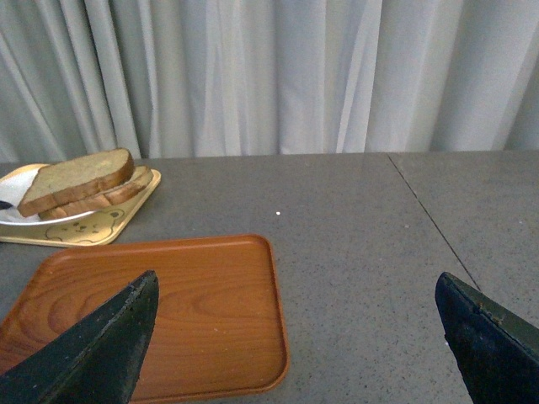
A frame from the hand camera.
From the wrist cam's point of view, where is the wood-grain tray at (220,345) relative to the gripper's aim, horizontally and vertically? Shift it 5.9 cm left and 22.4 cm down.
How far forward must the end effector still travel before its fingertips draw level with the wood-grain tray at (220,345)? Close to 14.7 cm.
